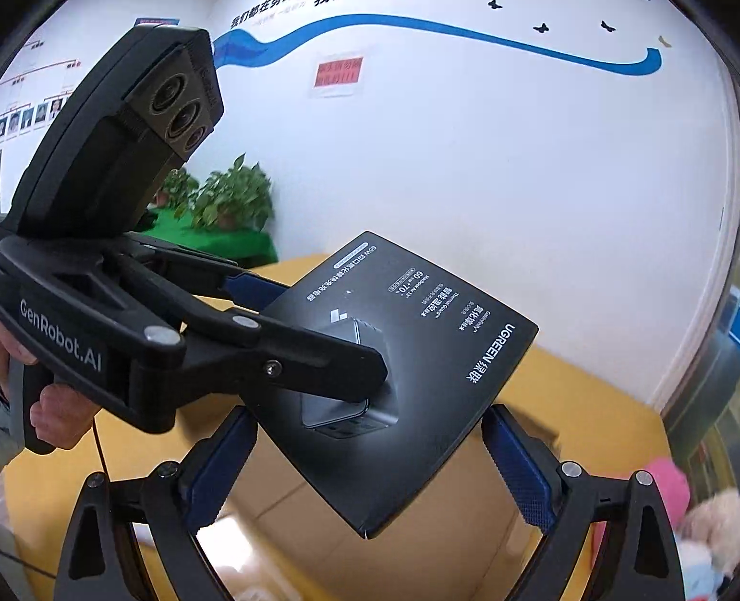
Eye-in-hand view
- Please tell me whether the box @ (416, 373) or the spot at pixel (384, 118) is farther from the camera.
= spot at pixel (384, 118)
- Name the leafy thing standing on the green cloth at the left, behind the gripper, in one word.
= Plant
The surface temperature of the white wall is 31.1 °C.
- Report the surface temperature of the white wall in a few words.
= 31.1 °C
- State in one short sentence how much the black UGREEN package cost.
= The photo doesn't show what it cost, so I can't tell.
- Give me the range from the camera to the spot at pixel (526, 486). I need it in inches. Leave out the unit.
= 2.8
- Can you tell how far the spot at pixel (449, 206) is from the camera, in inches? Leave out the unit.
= 33.6
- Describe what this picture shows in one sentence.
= A hand-held GenRobot.AI gripper holds a black UGREEN charger box above an open cardboard box on a yellow table, with plants and a white wall behind.
